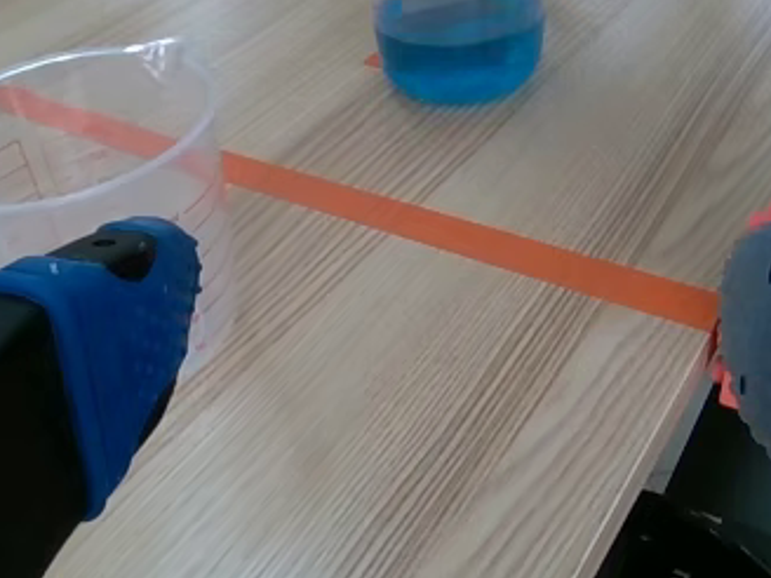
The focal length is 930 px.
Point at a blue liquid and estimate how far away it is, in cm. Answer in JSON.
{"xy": [461, 52], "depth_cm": 40.6}
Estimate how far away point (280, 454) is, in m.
0.273
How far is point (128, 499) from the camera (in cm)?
26.5
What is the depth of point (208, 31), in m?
0.529
